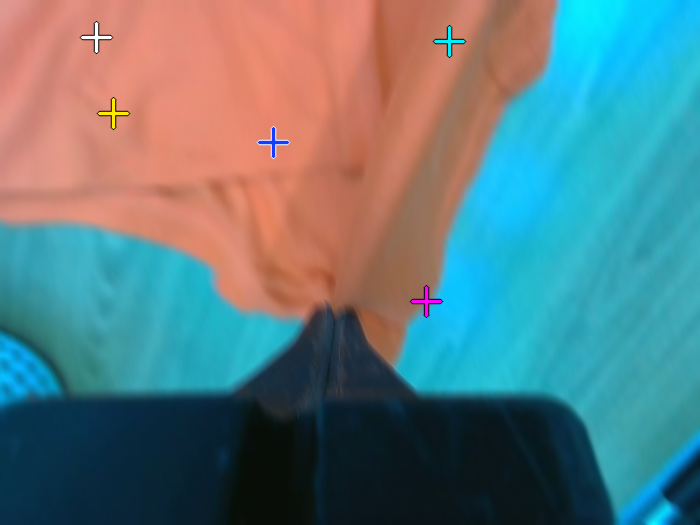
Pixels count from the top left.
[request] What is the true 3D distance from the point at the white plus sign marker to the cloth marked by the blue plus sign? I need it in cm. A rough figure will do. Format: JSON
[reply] {"value_cm": 10}
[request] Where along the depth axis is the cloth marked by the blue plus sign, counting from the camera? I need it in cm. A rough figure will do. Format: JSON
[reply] {"value_cm": 22}
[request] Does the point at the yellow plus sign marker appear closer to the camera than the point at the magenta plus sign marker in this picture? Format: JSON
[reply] {"value": true}
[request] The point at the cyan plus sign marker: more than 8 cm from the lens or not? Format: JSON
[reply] {"value": true}
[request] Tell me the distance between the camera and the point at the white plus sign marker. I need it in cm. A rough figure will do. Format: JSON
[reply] {"value_cm": 20}
